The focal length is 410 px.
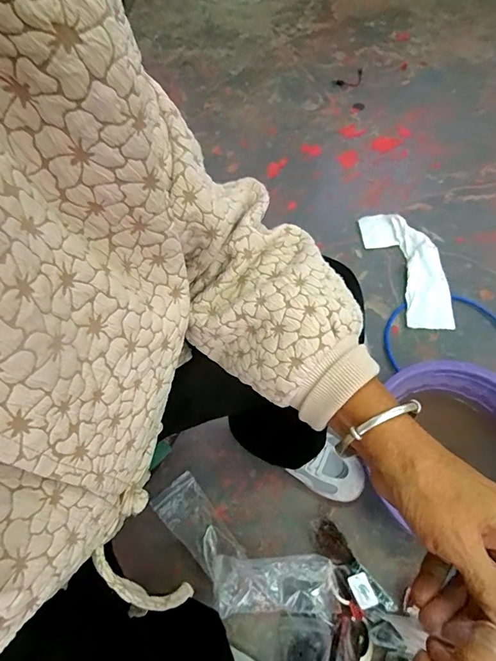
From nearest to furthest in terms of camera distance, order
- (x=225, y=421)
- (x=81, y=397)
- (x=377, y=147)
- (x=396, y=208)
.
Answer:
(x=81, y=397) < (x=225, y=421) < (x=396, y=208) < (x=377, y=147)

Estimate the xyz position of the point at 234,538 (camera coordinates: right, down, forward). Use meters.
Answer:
(-0.022, 0.336, 0.661)

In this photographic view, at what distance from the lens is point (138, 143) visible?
0.174 meters

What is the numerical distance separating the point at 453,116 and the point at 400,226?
0.553m

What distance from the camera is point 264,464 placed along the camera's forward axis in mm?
734

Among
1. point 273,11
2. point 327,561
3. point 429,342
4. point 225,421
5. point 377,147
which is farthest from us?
point 273,11

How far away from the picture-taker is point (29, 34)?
137mm

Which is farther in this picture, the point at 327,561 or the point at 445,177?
the point at 445,177

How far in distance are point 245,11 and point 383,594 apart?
184.9cm

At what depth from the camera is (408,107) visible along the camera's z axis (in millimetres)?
1234

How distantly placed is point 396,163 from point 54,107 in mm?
1162

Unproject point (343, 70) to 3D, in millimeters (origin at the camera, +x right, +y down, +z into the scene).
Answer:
(312, -854, 1346)

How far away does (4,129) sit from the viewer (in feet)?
0.534

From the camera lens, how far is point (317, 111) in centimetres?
125.9

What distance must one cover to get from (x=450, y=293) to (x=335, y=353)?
73.4 centimetres

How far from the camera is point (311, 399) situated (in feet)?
0.905

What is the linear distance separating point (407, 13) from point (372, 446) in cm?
206.4

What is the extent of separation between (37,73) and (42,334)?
3.71 inches

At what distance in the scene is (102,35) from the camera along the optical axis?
14.5 cm

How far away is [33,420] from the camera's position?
0.163 m

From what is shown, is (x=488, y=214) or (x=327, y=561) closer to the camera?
(x=327, y=561)

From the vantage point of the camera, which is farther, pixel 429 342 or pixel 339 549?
pixel 429 342

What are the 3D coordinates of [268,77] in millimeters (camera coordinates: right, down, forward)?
(68, -826, 1342)
